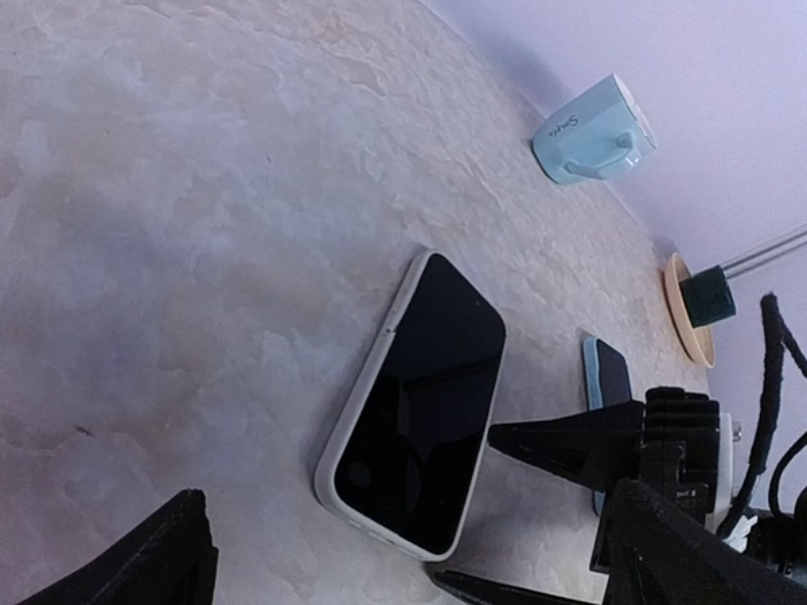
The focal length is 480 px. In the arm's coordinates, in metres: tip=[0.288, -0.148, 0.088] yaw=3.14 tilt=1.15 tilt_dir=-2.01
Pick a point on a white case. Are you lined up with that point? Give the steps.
White case: at (324, 477)
Spot straight below the gripper: (246, 516)
Error right in the picture: about 0.029 m
Error up in the picture: about 0.018 m
Picture right, in the arm's axes = (cos(yaw), sin(yaw)) = (cos(3.14), sin(3.14)) = (-1.000, 0.002)
Picture up, in the arm's axes = (-sin(yaw), cos(yaw)) = (-0.002, -1.000)
Move = error right * picture right + error up * picture up = 0.029 * (-1.000, 0.002) + 0.018 * (-0.002, -1.000) = (-0.029, -0.018) m
New position = tip + move = (0.288, -0.148) + (-0.029, -0.018) = (0.259, -0.166) m
Distance to move = sqrt((-0.029)^2 + (-0.018)^2) = 0.034 m
Lined up (within 0.02 m)? 0.034 >= 0.02, so no
